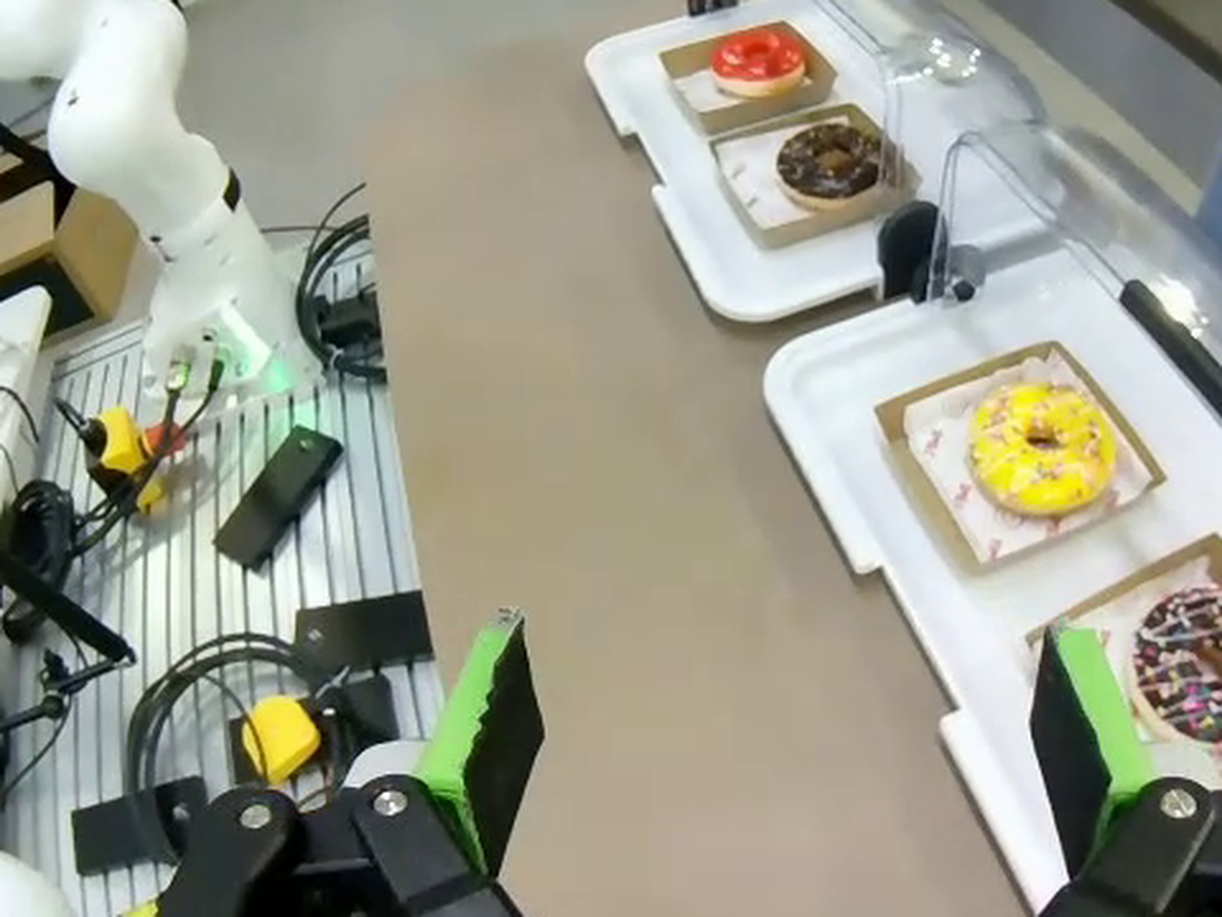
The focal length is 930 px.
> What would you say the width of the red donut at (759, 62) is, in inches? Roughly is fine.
I'd say 4 in.
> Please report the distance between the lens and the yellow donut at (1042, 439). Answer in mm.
565 mm, roughly.
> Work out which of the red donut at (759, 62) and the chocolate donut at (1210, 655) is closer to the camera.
The chocolate donut, it seems.
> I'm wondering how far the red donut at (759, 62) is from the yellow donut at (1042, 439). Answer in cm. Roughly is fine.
Just about 48 cm.
